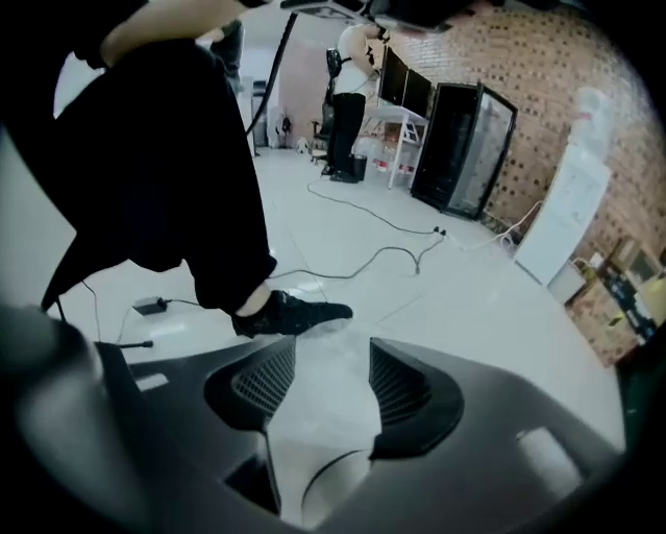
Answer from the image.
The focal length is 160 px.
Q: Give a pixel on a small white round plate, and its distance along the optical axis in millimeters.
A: I'd need a view that shows the small white round plate, and this one doesn't.
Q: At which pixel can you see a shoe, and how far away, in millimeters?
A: <296, 311>, 301mm
